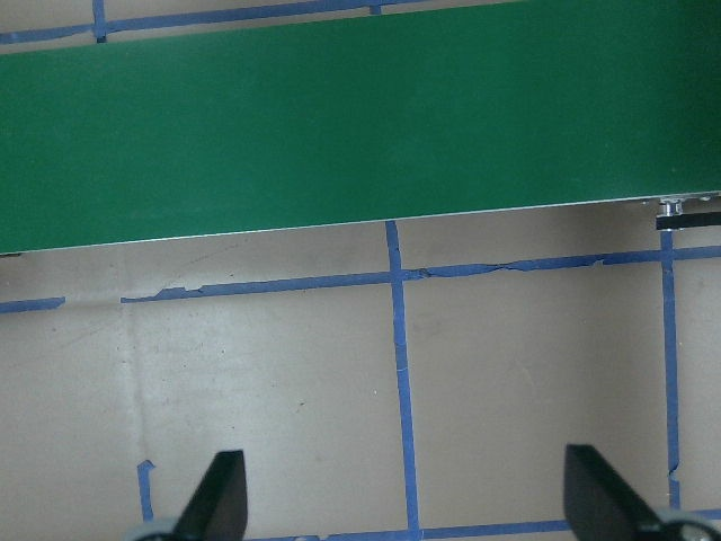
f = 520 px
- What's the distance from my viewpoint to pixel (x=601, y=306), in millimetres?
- 473 millimetres
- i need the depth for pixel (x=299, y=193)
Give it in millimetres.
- 397 millimetres
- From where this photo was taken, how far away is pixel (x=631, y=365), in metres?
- 0.48 metres
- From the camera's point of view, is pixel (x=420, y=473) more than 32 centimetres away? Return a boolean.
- true
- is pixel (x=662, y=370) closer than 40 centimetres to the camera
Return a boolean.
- false
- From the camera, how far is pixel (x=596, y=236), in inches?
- 18 inches
